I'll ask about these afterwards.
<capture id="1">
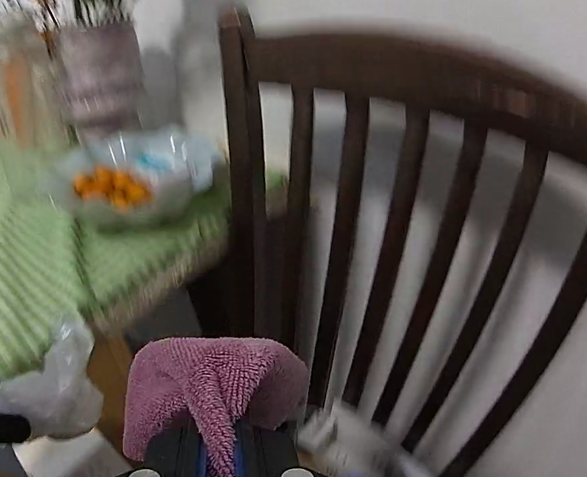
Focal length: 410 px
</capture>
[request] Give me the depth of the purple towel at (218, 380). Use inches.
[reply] The purple towel at (218, 380) has a depth from the camera of 4.2 inches.
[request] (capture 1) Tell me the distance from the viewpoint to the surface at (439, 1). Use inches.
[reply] The camera is separated from the surface at (439, 1) by 14.5 inches.
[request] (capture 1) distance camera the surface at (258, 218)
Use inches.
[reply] Seen from the camera, the surface at (258, 218) lies at a depth of 18.5 inches.
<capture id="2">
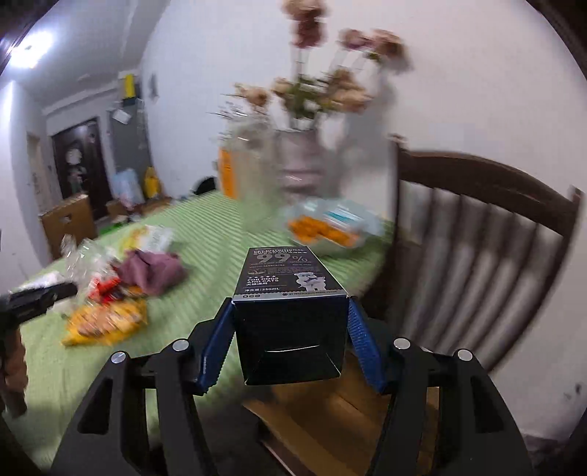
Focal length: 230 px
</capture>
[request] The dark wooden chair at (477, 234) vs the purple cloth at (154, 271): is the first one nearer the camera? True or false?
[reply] True
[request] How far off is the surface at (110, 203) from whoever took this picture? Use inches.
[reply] The surface at (110, 203) lies at roughly 115.5 inches from the camera.
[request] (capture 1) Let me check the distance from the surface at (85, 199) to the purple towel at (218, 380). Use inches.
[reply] From the surface at (85, 199) to the purple towel at (218, 380) it is 13.0 inches.
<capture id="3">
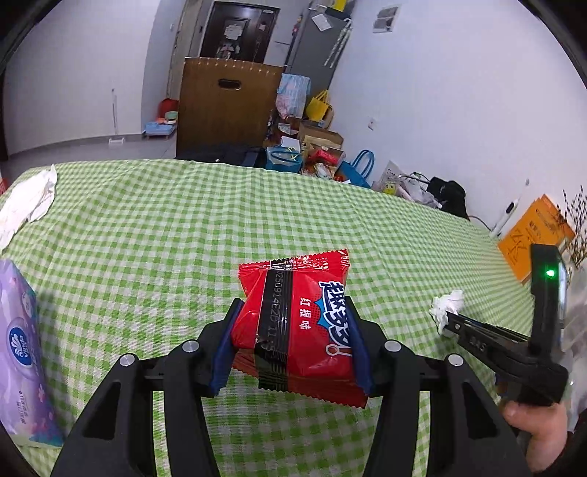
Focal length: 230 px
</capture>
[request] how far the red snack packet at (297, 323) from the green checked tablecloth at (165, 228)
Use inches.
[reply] distance from the red snack packet at (297, 323) to the green checked tablecloth at (165, 228) is roughly 7.0 inches
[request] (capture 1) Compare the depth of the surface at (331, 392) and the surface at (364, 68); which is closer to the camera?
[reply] Of the surface at (364, 68) and the surface at (331, 392), the one nearer the lens is the surface at (364, 68).
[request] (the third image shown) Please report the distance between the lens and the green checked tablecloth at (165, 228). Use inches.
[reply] The green checked tablecloth at (165, 228) has a depth from the camera of 8.1 inches.
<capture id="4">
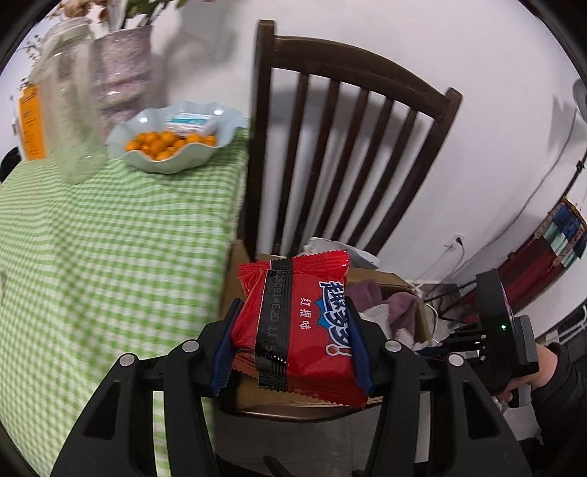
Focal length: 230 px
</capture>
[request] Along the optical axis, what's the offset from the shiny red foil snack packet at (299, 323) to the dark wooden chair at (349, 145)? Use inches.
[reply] The distance from the camera to the dark wooden chair at (349, 145) minus the distance to the shiny red foil snack packet at (299, 323) comes out to 11.4 inches.
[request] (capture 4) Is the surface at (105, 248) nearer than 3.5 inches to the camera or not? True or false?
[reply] False
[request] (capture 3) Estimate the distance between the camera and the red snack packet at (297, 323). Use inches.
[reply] The red snack packet at (297, 323) lies at roughly 3.8 inches from the camera.
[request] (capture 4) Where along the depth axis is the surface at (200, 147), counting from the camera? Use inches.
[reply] From the look of it, the surface at (200, 147) is 9.5 inches from the camera.
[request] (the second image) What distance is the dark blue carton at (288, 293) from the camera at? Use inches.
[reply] The distance from the camera to the dark blue carton at (288, 293) is 4.3 inches.
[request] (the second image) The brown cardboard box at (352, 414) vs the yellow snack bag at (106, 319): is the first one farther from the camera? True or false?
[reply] True
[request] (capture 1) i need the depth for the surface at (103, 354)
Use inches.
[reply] Along the camera's viewing axis, the surface at (103, 354) is 13.6 inches out.
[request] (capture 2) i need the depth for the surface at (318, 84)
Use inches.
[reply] The surface at (318, 84) sits 15.9 inches from the camera.
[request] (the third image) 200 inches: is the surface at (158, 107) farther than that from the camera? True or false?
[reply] False
